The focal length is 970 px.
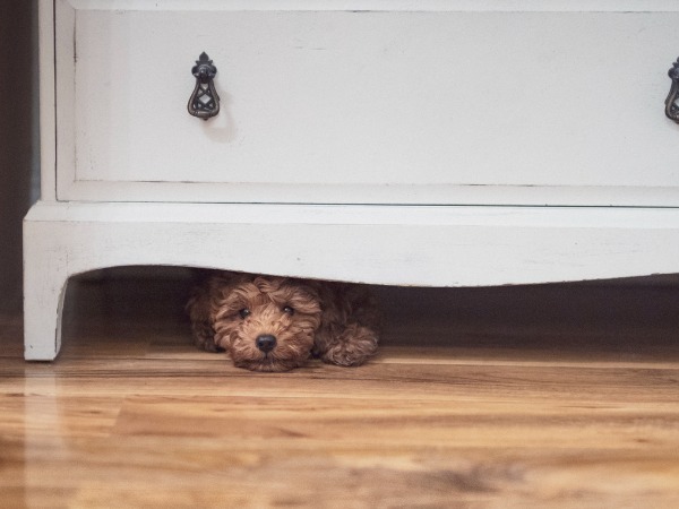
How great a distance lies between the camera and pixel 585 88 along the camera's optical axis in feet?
3.89

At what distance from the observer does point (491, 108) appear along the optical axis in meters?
1.19

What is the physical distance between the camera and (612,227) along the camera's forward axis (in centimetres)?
119

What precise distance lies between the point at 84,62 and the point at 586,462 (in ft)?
2.46

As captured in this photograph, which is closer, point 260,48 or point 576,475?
point 576,475

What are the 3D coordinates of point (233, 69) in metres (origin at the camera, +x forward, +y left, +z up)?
(1.19, 0.13, 0.23)

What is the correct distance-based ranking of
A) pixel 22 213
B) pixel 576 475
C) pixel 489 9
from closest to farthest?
pixel 576 475 → pixel 489 9 → pixel 22 213

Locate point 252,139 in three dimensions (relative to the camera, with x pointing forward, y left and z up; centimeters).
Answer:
(120, 11, 14)

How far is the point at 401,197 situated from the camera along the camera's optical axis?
1.22 m

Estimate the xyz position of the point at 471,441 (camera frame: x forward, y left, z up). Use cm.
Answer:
(102, -14, -20)

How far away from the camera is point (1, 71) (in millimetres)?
1461

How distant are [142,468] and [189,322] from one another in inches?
21.7

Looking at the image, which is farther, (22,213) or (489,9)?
(22,213)

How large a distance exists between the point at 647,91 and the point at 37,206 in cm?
77

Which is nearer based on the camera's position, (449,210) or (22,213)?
(449,210)

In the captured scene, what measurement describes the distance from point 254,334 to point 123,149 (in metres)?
0.28

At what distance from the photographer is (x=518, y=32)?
1.18m

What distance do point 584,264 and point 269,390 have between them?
420 mm

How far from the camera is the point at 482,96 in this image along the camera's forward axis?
1.19 m

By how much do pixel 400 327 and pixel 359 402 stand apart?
13.9 inches

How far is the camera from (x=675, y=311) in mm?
1594

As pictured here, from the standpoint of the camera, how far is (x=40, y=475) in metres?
0.92

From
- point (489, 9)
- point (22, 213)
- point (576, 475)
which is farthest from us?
point (22, 213)
